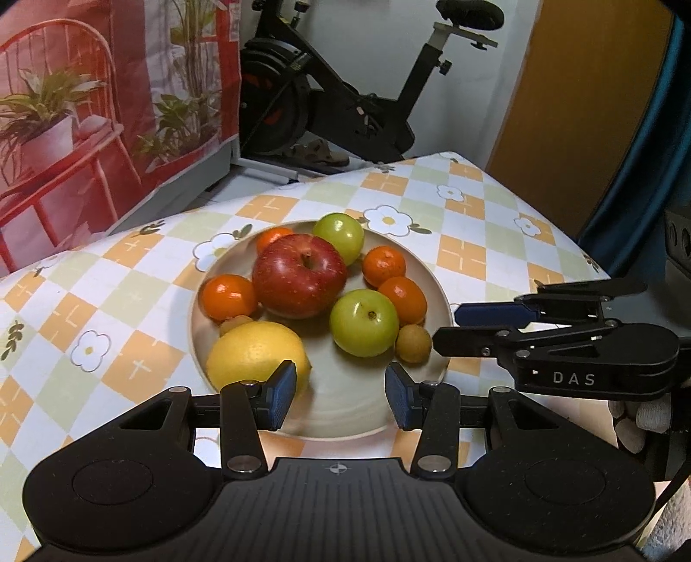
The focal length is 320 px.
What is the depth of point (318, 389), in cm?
21.9
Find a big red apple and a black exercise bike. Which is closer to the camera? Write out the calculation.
Big red apple: at (299, 275), depth ≈ 21.2 cm
Black exercise bike: at (346, 100), depth ≈ 88.3 cm
Compare the depths: 21.2 < 88.3
Closer: big red apple
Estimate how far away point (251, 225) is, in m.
0.330
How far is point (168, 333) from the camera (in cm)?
23.7
